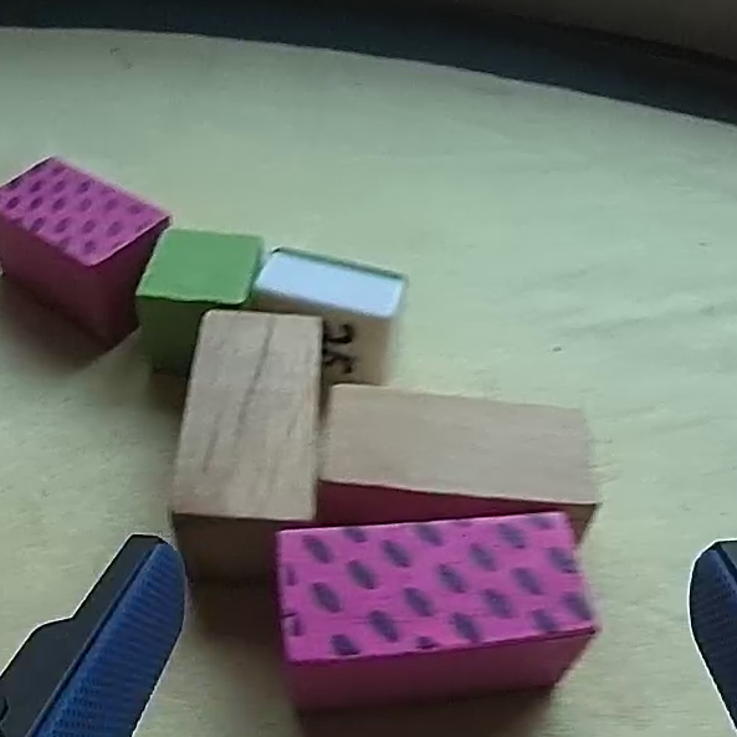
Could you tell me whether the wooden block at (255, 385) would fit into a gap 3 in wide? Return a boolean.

True

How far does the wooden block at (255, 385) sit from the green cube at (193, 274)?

approx 0.043 m

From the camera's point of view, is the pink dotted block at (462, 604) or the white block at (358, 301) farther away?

I think the white block.

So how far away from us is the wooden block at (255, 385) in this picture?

It's 0.167 m away.

